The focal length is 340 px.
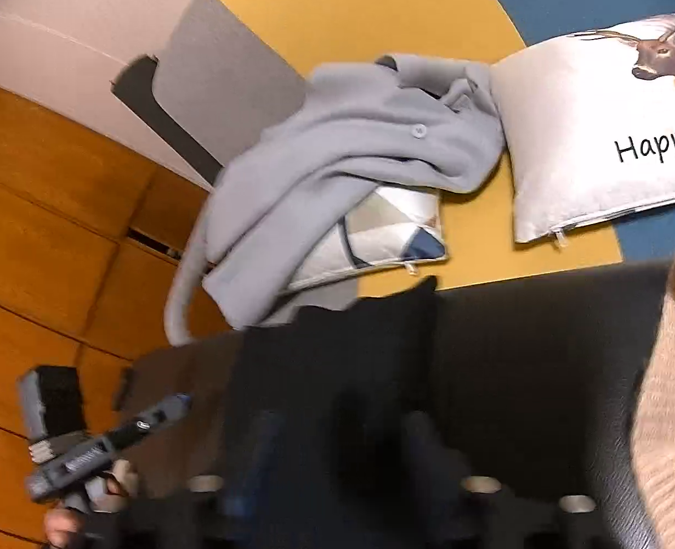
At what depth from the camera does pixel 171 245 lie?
1201 millimetres

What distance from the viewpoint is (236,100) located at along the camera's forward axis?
0.669m

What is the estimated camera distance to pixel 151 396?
520mm

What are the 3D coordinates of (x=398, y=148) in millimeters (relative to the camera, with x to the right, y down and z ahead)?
(79, -168, 420)

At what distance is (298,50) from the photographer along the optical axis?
52.9cm

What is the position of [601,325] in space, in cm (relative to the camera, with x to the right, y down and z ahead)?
(11.3, 1.7, 11.1)

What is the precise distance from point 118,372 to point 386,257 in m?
1.019

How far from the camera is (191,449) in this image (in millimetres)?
323

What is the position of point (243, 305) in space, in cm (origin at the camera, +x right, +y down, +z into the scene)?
(-17.7, 5.5, 61.8)

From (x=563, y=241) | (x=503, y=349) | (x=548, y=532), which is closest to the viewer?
(x=548, y=532)

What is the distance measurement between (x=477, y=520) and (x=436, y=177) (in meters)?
0.415

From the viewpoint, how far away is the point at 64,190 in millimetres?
922

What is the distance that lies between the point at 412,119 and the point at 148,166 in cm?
120.9

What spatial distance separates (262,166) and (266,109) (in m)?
0.185

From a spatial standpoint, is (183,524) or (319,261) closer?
(183,524)

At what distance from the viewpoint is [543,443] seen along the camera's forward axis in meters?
0.108

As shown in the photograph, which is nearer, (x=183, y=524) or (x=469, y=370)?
(x=183, y=524)

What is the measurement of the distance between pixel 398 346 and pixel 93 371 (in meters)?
1.142

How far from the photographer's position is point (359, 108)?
450 mm

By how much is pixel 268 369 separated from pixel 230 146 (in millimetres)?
718

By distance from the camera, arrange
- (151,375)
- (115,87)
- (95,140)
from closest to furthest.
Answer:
(151,375)
(115,87)
(95,140)

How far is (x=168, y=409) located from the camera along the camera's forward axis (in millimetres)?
229

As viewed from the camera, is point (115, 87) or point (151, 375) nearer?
point (151, 375)
